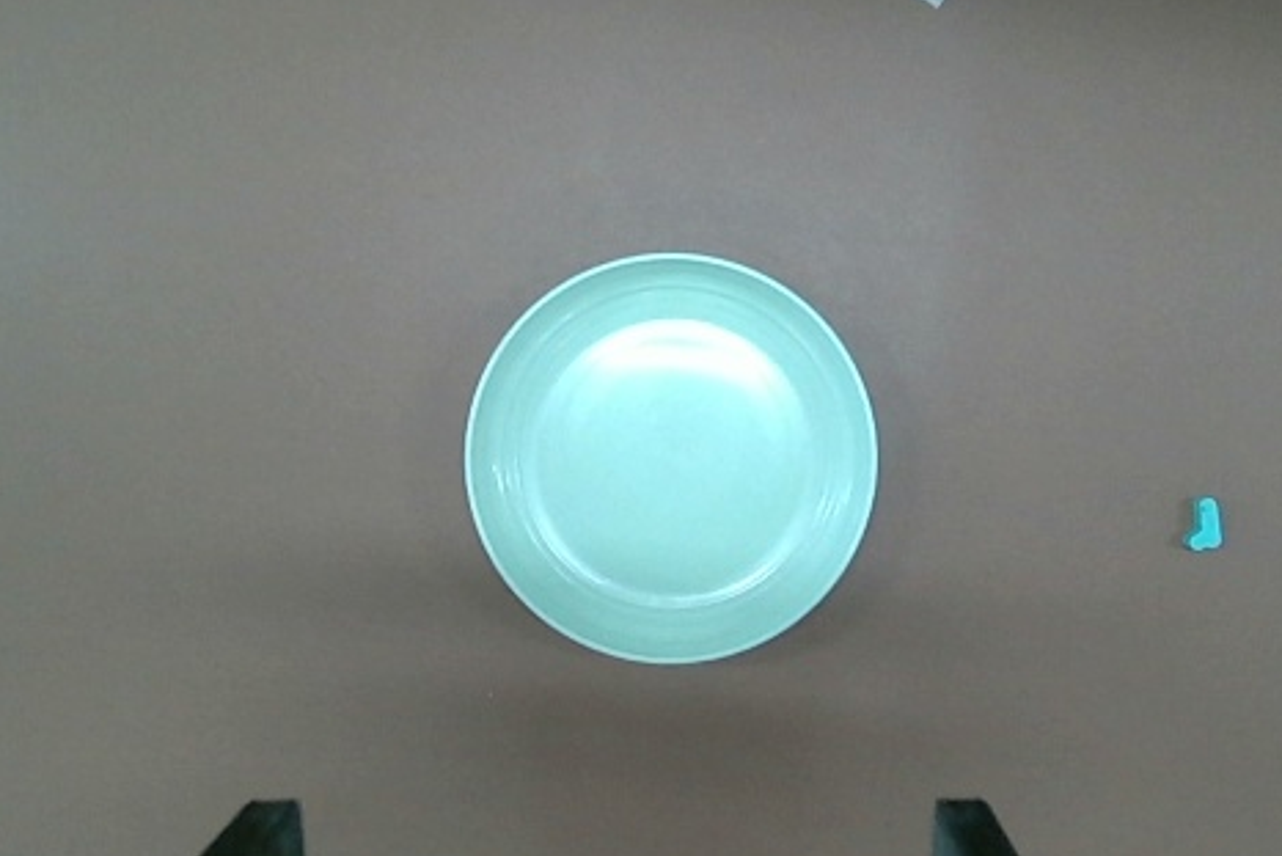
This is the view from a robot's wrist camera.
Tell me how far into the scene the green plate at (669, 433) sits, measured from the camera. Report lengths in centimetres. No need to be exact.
53 cm.

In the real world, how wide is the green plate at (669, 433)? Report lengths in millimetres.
197 mm.

